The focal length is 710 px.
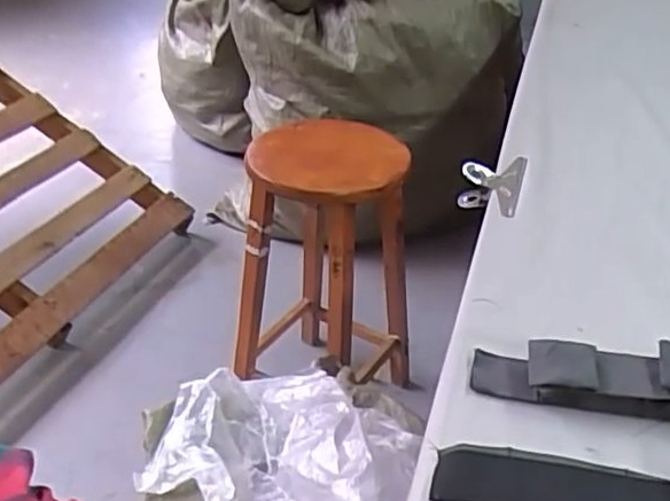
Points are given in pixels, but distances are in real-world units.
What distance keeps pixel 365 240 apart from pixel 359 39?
0.563m

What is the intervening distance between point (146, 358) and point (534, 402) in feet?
4.370

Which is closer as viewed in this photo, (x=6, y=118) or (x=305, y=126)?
(x=305, y=126)

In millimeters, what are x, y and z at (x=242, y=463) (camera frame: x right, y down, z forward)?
(-117, 272, 940)

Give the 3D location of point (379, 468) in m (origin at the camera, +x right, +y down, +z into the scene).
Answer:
(0.053, 0.257, 0.851)

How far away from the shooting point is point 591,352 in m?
0.545

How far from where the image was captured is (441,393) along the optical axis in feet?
1.807

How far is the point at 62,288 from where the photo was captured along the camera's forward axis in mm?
1700

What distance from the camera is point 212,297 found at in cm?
186.0

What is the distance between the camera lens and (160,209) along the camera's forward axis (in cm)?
200.2

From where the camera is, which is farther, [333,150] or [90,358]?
[90,358]

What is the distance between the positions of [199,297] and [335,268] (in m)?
0.736

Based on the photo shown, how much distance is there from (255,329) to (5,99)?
1.128 metres

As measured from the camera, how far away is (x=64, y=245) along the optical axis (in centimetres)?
182.5

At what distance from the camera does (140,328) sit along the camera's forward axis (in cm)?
183.0

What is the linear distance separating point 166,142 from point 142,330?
1061 millimetres

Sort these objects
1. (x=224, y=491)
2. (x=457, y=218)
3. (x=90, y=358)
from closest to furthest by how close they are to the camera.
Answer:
1. (x=224, y=491)
2. (x=90, y=358)
3. (x=457, y=218)

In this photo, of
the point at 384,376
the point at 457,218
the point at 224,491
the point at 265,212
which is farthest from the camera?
the point at 457,218

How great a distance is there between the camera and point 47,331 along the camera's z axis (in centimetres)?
159.5

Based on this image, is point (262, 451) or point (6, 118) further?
point (6, 118)

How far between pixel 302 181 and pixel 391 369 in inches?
21.33

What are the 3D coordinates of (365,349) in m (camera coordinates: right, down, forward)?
(0.068, 0.216, 1.572)

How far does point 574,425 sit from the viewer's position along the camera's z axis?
1.726ft
